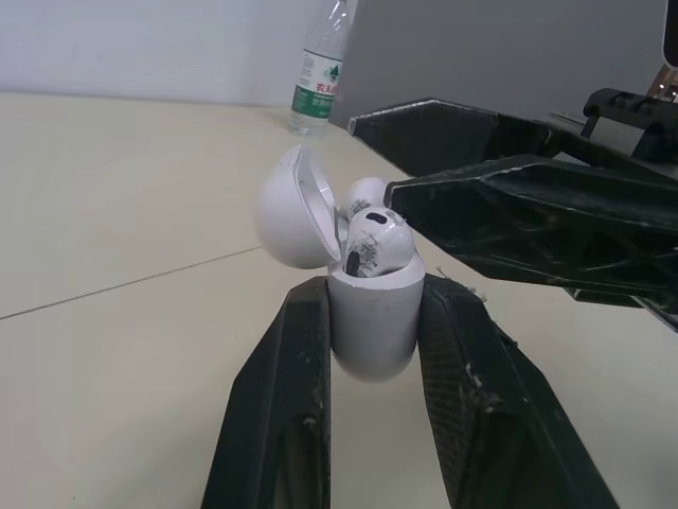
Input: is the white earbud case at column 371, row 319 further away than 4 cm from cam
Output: yes
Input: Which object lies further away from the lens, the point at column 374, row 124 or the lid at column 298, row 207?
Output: The point at column 374, row 124 is farther.
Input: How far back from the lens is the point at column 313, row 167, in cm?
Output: It's about 8.9 cm away.
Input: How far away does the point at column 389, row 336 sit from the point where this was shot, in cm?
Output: Close to 8.2 cm.
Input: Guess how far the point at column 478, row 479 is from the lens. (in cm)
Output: Somewhere near 6.3 cm.
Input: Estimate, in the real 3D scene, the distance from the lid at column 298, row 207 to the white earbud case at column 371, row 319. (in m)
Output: approx 0.025 m
